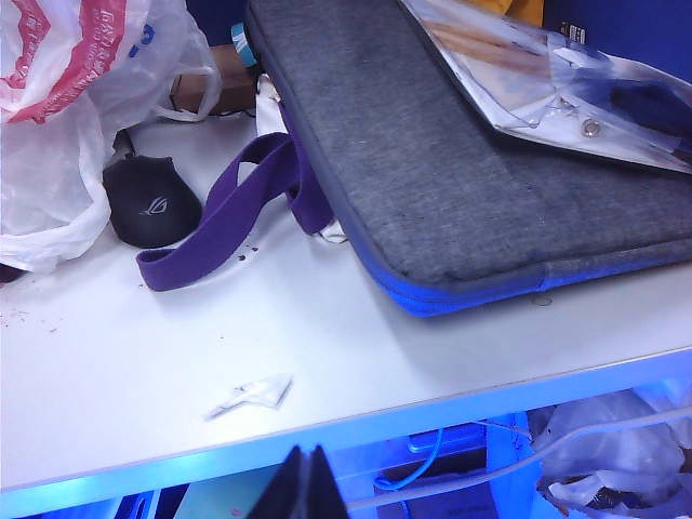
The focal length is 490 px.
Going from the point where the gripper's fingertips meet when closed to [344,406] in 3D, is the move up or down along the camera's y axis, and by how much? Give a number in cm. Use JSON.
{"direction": "down", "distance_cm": 3.6}

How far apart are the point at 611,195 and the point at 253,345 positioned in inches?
8.42

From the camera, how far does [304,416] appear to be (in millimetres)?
240

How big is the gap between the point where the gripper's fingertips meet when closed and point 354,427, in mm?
150

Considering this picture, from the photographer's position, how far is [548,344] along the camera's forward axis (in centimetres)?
25.7

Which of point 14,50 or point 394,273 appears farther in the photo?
point 14,50

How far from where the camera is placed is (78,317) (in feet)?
1.031

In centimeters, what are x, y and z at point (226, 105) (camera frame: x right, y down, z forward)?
(-13.7, -16.6, 53.7)

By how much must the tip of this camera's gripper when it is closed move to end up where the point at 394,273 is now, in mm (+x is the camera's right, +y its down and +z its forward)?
(28, -30, 132)

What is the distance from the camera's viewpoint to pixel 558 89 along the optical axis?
1.052ft

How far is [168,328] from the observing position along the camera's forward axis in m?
0.298

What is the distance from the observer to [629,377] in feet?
0.817

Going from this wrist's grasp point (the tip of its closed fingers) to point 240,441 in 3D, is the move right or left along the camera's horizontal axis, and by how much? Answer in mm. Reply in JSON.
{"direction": "left", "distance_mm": 44}

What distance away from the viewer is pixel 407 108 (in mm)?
326

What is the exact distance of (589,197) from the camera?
10.41 inches

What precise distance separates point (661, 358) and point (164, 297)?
286 millimetres

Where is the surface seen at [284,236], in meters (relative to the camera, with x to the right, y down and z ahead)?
(-0.049, -0.016, 0.359)

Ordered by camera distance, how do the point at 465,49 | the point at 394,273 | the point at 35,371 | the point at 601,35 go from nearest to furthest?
the point at 394,273
the point at 35,371
the point at 465,49
the point at 601,35

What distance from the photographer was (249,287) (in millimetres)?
319

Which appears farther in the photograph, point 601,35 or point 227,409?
point 601,35

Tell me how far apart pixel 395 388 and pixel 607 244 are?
128 mm

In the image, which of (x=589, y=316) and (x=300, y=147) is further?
(x=300, y=147)

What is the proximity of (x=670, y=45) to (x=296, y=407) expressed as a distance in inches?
16.06

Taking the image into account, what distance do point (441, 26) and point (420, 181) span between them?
175mm

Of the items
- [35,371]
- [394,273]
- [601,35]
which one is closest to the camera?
[394,273]

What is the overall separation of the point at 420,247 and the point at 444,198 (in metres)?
0.040

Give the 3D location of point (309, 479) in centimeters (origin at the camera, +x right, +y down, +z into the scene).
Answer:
(-0.8, 4.0, 8.8)
